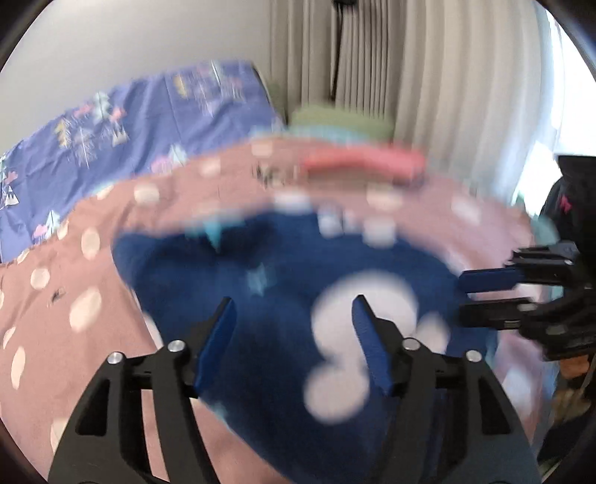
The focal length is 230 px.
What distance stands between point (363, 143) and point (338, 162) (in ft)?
1.437

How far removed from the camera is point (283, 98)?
1.259m

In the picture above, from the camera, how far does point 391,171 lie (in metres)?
0.395

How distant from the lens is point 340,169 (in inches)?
18.72

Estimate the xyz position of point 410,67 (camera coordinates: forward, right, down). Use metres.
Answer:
(0.736, 0.537, -0.821)

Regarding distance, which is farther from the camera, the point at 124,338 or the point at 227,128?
the point at 227,128

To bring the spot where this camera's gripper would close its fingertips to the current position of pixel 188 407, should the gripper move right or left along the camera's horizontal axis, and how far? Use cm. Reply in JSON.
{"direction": "left", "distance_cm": 2.9}

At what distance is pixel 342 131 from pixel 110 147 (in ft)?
3.124

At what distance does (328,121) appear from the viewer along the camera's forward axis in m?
0.980

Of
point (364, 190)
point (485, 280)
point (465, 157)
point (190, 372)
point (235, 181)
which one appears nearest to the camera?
point (190, 372)

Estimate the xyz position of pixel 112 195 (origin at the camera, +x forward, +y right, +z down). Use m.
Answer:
(0.449, -0.481, -0.124)

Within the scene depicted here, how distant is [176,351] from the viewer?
0.215 ft

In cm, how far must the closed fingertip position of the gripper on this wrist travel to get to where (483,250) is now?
31.9

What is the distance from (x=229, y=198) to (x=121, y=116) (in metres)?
0.690

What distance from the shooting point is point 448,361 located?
0.063m

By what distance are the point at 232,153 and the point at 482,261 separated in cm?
69.9

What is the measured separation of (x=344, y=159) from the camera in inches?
17.77

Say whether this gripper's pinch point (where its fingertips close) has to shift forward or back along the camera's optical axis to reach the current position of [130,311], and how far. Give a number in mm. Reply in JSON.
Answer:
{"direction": "forward", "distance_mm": 71}

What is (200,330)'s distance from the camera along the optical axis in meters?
0.081

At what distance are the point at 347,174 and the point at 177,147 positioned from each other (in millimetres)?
718

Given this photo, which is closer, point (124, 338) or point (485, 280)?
point (485, 280)

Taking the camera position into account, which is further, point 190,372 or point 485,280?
point 485,280

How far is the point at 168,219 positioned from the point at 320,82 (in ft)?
3.838

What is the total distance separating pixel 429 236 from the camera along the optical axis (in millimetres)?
294

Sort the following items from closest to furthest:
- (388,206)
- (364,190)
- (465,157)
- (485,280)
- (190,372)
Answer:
(190,372) < (485,280) < (388,206) < (364,190) < (465,157)

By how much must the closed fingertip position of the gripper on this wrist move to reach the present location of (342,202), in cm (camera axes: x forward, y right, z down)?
(24.6, 7.8, -10.2)

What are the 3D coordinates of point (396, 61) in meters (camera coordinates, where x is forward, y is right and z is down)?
(0.756, 0.476, -0.863)
